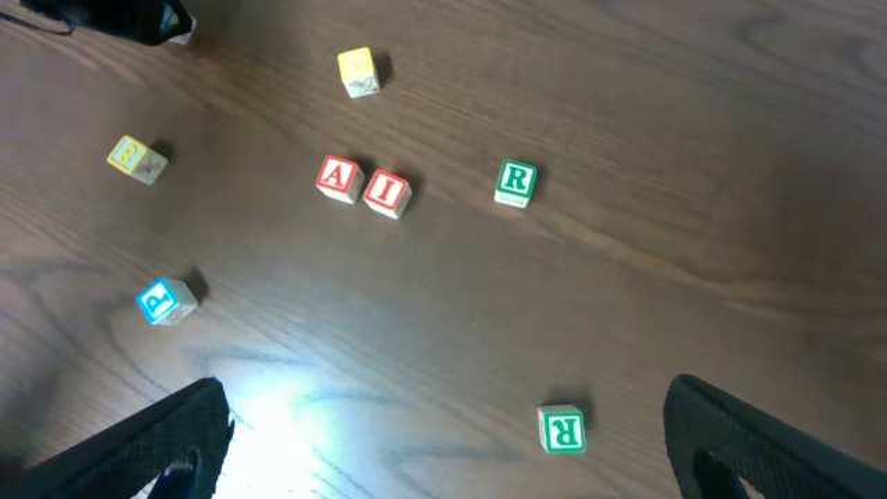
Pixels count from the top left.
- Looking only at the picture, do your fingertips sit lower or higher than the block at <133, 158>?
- lower
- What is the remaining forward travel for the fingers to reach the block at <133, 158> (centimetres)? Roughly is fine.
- 33 cm
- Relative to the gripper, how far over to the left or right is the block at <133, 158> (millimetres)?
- left by 283 mm
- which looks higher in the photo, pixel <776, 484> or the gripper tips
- the gripper tips
